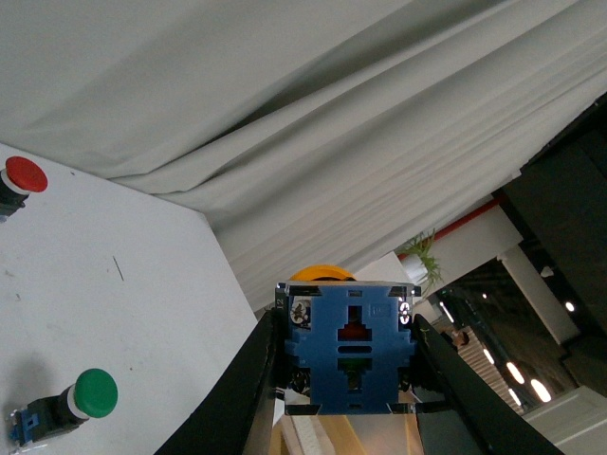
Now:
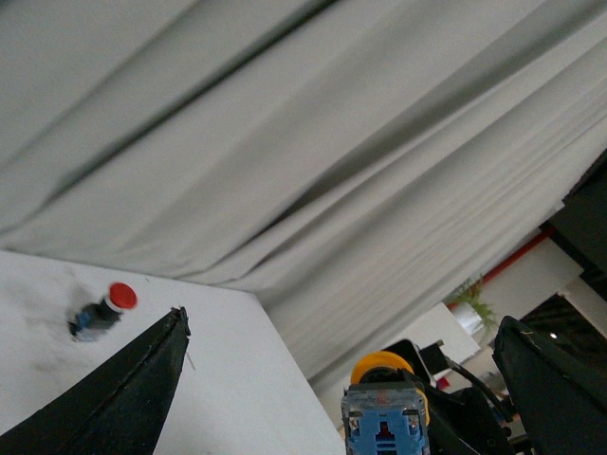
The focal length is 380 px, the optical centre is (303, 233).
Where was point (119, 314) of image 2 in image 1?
[21, 197]
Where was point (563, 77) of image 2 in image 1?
[567, 17]
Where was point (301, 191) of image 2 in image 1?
[267, 92]
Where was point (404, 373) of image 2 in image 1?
moved
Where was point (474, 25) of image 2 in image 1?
out of view
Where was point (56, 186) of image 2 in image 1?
out of view
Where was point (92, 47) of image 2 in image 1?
out of view
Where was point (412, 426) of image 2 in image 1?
moved
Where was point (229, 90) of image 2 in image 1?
out of view
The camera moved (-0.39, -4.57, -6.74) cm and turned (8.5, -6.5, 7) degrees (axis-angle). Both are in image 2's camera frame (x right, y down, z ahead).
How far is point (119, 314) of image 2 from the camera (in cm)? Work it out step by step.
Match in image 1: (21, 197)
Lens distortion: small
With the camera's turn undone = (21, 197) rotated by (-8.5, 6.5, -7) degrees = (83, 284)
Disparity in x = 83 - 119 = -36 px
Pixels from centre = 83 - 303 = -220 px
Depth = (focal length × move right - pixels from centre × move ahead) / disparity = (380 × (-0.39) - (-220) × (-6.74)) / (-36) = (-148.2 - 1482.8) / (-36) = -1631 / (-36) = 45.3 cm
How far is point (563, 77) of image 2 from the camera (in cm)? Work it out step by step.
Match in image 1: (567, 17)
Lens distortion: small
With the camera's turn undone = (567, 17) rotated by (-8.5, 6.5, -7) degrees = (586, 40)
Disparity in y = 40 - 77 = -37 px
Pixels from centre = 40 - 233 = -193 px
Depth = (focal length × move down - pixels from centre × move ahead) / disparity = (380 × (-4.57) - (-193) × (-6.74)) / (-37) = (-1736.6 - 1300.82) / (-37) = -3037.42 / (-37) = 82.1 cm
